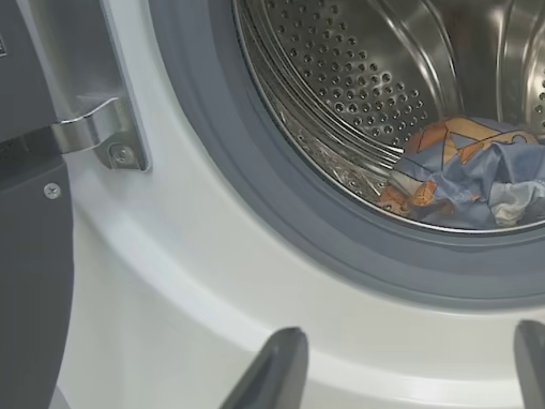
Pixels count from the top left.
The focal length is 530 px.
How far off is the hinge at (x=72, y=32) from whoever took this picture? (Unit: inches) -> 10.8
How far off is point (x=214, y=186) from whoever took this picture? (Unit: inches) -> 12.5
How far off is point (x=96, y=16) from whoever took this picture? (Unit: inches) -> 10.9
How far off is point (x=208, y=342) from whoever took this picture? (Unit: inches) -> 14.1
